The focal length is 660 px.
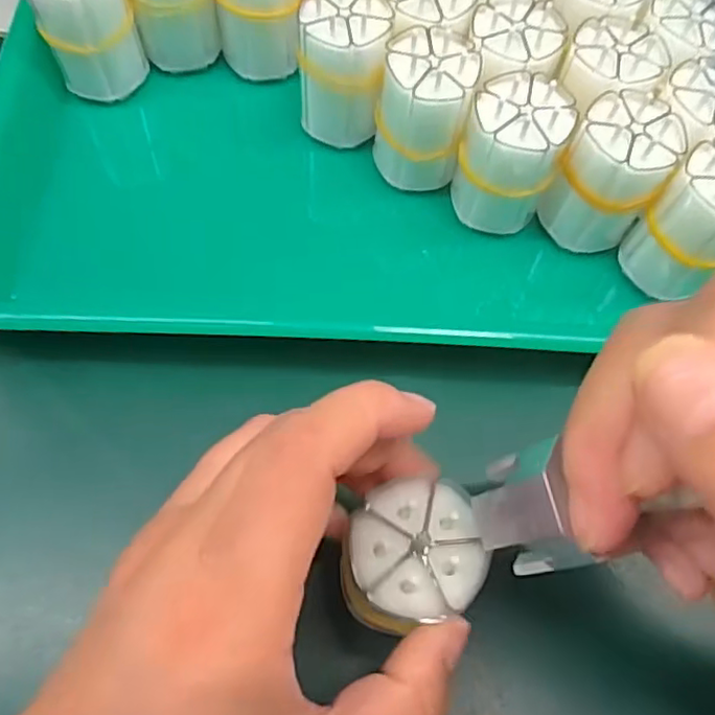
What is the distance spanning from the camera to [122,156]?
33.1 cm

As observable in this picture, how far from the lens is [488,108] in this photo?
24.8cm

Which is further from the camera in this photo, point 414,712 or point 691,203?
point 691,203

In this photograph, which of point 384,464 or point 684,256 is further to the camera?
point 684,256

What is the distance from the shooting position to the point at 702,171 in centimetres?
24.2

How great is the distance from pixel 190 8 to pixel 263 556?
0.262 metres

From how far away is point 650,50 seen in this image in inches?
10.40

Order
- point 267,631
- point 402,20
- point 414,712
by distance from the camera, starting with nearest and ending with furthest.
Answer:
point 267,631
point 414,712
point 402,20

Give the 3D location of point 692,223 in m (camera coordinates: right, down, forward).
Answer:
(0.125, -0.050, 0.244)

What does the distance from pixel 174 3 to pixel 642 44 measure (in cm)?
20.1

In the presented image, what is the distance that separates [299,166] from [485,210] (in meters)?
0.115

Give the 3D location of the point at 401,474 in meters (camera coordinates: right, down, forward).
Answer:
(0.013, 0.033, 0.188)

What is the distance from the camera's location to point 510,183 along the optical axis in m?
0.258

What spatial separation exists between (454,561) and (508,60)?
0.193 m

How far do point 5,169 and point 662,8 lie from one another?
28.5cm

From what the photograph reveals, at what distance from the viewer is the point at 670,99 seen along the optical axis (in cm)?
25.3

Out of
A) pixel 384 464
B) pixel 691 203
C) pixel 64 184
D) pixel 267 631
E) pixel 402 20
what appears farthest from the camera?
pixel 64 184

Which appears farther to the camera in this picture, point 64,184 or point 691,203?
point 64,184

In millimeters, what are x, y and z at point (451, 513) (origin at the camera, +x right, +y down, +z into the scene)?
(27, 45, 187)

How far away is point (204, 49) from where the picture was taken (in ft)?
1.045

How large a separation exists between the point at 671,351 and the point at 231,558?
0.094 meters

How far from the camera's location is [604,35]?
0.267 metres

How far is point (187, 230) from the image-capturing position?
342mm
